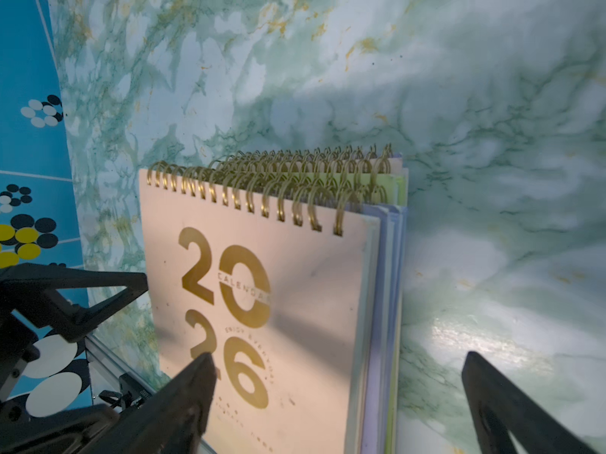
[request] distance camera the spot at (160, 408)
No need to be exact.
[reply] About 8 cm.
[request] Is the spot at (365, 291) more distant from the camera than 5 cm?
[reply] Yes.
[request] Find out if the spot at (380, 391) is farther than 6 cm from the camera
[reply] Yes.
